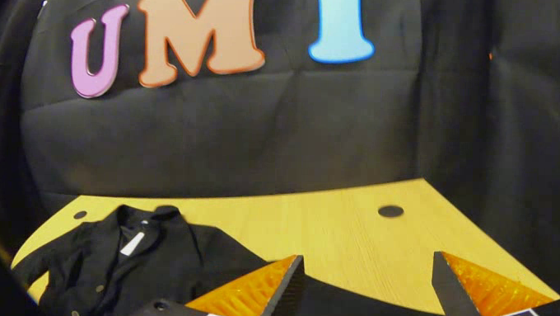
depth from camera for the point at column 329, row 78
27.8 in
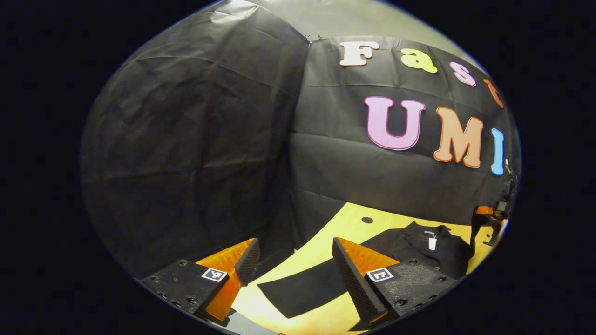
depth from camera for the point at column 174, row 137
11.0 in
